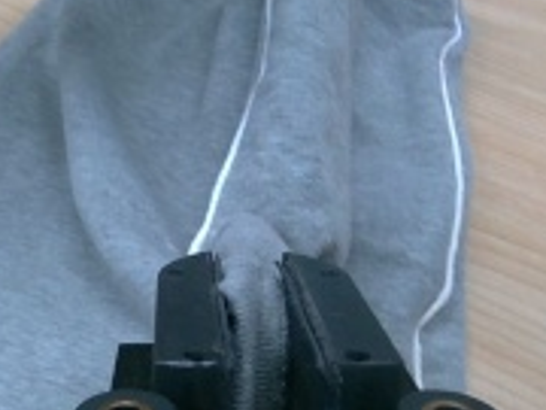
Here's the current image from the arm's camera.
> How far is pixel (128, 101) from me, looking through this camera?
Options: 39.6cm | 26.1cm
26.1cm
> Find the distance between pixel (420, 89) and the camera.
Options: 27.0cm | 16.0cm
27.0cm
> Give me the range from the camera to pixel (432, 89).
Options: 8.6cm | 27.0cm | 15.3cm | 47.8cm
27.0cm
